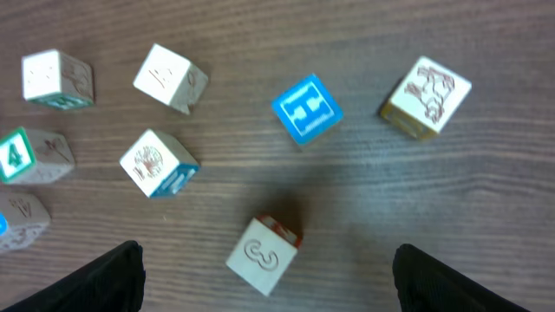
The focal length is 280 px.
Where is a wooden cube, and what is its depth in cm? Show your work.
Position in the image: (264, 251)
Edge pixels: (241, 238), (286, 268)
Span in the image = sqrt((286 - 241)**2 + (268 - 238)**2) = 54 px
True span ~ 2.9 cm
Distance from the camera = focal length * true span / span in the image = 280 * 2.9 / 54 = 15.0 cm
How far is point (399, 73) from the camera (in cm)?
18.1
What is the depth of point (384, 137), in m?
0.179
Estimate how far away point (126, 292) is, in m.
0.084
